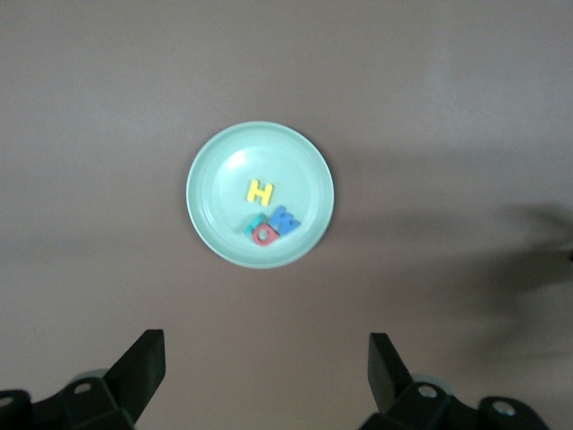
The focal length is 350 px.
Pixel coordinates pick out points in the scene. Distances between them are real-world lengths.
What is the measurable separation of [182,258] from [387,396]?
0.437 m

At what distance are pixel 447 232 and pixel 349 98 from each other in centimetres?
24.6

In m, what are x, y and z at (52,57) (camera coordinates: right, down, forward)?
(-0.309, -0.210, 0.449)

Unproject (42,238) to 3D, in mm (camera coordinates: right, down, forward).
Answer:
(-358, 29, 498)

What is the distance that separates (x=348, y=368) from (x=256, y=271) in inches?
8.82

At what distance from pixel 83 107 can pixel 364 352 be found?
1.801 ft

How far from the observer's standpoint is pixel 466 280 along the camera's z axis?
0.538 meters

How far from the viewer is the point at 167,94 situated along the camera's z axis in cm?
46.4

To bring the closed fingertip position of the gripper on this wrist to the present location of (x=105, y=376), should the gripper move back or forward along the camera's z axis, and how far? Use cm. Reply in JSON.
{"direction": "back", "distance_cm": 4.8}

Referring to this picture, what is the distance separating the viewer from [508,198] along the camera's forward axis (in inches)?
20.14

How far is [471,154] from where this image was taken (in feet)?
1.624

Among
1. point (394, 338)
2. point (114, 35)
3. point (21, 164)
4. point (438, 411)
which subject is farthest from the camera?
point (394, 338)

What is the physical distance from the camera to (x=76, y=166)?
1.570ft

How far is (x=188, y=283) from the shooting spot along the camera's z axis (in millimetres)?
522

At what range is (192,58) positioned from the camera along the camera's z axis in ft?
1.494

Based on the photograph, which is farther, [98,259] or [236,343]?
[236,343]

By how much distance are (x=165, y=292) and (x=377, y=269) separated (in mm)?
323

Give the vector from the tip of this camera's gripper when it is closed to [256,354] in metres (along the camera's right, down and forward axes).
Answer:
(-0.042, 0.153, 0.387)

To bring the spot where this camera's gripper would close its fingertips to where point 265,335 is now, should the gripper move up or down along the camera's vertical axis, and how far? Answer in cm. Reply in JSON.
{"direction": "down", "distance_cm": 12.1}

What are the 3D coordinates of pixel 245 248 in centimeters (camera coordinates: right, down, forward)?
(-6.3, 4.3, 50.3)

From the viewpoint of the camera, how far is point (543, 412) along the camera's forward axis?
0.596 m

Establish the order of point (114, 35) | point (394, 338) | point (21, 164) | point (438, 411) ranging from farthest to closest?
point (394, 338)
point (21, 164)
point (114, 35)
point (438, 411)

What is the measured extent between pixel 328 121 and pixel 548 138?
320 millimetres

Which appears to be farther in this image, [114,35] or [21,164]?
[21,164]

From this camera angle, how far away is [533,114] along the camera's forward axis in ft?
1.595

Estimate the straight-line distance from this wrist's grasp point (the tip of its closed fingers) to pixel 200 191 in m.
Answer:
0.351

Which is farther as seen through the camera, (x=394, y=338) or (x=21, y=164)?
(x=394, y=338)
